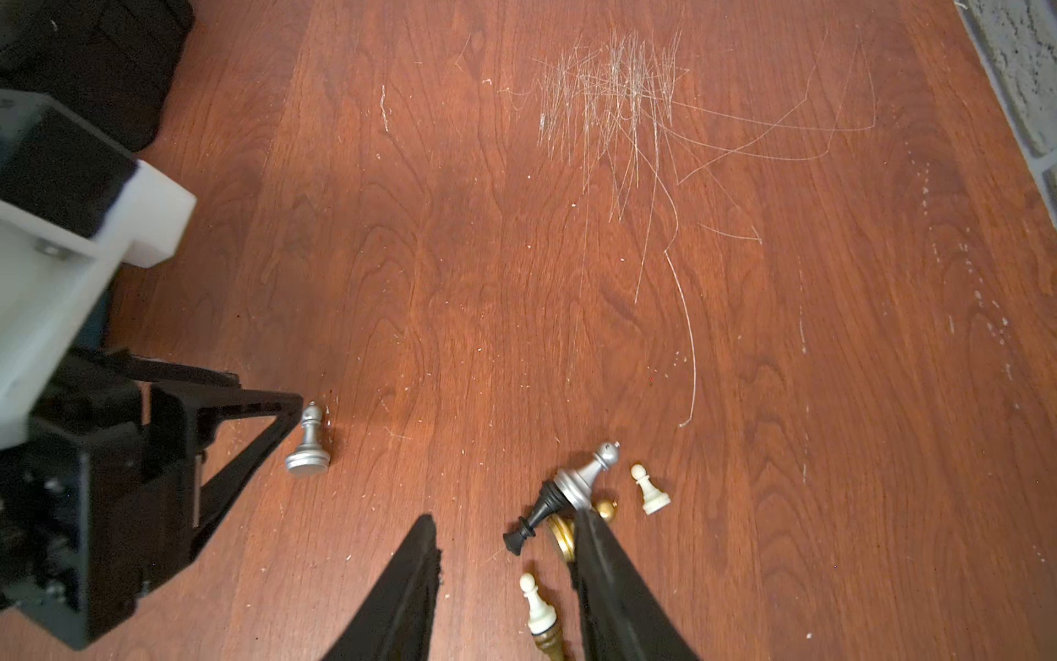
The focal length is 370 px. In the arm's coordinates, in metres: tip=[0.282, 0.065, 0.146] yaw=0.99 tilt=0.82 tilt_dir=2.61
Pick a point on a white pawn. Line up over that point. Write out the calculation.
White pawn: at (535, 600)
Going straight down, the gripper lands at: (526, 499)
Offset right in the picture ≈ 0.005 m
Offset up in the picture ≈ -0.046 m
Picture right, in the arm's axes = (cos(yaw), sin(yaw)) = (cos(0.99), sin(0.99)) = (0.549, 0.836)
Picture up, in the arm's axes = (-sin(yaw), cos(yaw)) = (-0.836, 0.549)
Move = offset right * picture right + offset up * picture up = 0.005 * (0.549, 0.836) + (-0.046) * (-0.836, 0.549) = (0.041, -0.021) m
New position = tip + move = (0.282, 0.065) + (0.041, -0.021) = (0.323, 0.044) m
Length of the move = sqrt(0.041^2 + (-0.021)^2) = 0.046 m
Already lined up (within 0.02 m)? 0.046 >= 0.02, so no
